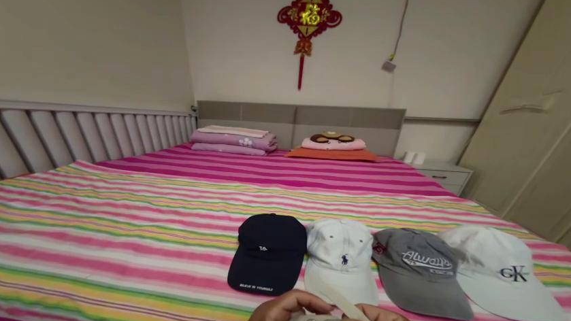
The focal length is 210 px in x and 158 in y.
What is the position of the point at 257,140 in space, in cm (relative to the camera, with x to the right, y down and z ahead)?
(-23.2, -21.5, 183.7)

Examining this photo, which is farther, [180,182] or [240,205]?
[180,182]

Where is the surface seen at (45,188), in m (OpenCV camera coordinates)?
(-0.982, 0.153, 0.851)

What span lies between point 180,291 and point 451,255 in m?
0.573

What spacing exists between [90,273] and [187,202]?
0.392 meters

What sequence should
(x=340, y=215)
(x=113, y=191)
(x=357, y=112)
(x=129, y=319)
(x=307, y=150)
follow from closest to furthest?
(x=129, y=319) → (x=340, y=215) → (x=113, y=191) → (x=307, y=150) → (x=357, y=112)

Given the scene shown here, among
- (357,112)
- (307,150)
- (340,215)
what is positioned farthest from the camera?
(357,112)

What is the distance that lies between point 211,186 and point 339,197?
0.567 meters

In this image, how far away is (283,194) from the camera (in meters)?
0.892

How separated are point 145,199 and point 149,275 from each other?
469 millimetres

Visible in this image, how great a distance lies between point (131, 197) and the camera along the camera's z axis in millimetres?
788

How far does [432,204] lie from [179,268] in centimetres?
95.4

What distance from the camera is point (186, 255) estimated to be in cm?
46.7

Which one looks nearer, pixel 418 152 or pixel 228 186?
pixel 228 186

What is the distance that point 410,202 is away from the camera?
0.874m

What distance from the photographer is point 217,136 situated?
1923mm

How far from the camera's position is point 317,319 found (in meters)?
0.186

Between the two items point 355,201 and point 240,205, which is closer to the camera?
point 240,205

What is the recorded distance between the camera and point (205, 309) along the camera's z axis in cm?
33.1

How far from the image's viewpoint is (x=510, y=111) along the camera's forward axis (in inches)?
70.98

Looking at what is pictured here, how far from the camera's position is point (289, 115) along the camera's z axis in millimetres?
2184

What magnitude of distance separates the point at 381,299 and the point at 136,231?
2.119ft

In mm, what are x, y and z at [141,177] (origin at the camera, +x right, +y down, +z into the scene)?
(-705, 112, 1035)
